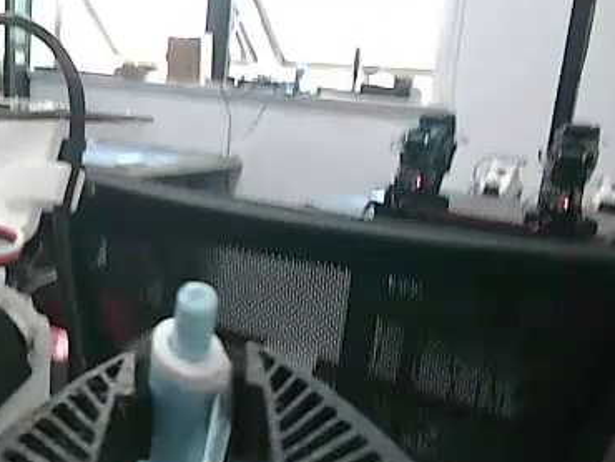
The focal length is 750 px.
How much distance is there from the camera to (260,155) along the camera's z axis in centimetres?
256.2

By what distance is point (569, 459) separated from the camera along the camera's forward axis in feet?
1.67

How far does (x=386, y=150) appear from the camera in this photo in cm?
236.7

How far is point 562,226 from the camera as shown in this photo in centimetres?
114.6

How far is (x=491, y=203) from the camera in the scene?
1.37 m

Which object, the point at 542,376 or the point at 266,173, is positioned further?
the point at 266,173

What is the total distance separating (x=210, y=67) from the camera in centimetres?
264.5

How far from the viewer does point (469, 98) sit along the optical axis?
2299 millimetres

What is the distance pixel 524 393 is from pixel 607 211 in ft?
3.04

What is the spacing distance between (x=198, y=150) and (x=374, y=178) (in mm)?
654

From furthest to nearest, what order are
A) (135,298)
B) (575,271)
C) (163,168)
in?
(163,168)
(135,298)
(575,271)

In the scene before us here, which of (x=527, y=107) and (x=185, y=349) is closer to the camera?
(x=185, y=349)

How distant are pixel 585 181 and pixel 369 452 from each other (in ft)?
3.64

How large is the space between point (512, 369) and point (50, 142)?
383 mm

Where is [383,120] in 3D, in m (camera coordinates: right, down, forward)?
(0.230, -0.340, 2.363)

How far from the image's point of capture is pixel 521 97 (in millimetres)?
2240

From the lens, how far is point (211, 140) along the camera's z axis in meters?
2.64

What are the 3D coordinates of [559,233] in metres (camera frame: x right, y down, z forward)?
(0.363, 0.004, 1.150)

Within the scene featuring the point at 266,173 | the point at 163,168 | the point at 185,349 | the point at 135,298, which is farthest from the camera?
the point at 266,173

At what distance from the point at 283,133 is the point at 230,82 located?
0.27m

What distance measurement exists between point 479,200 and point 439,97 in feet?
3.28

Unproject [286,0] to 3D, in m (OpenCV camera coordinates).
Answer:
(-0.071, -0.766, 2.526)

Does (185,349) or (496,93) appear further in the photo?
(496,93)
